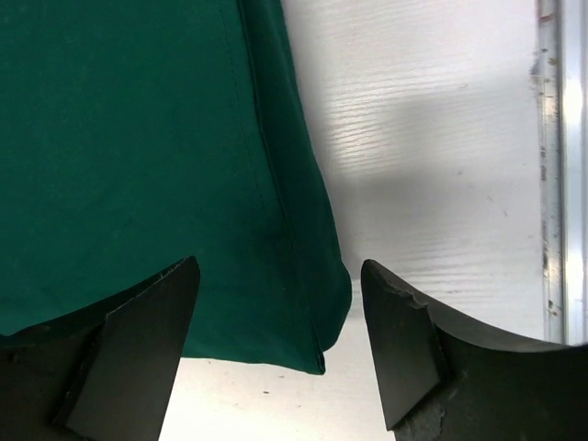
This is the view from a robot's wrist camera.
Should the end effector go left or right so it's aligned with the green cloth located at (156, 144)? That's left.
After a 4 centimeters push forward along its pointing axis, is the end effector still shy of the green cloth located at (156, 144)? Yep.
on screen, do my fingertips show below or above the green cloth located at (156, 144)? The fingertips appear below the green cloth located at (156, 144) in the photo.
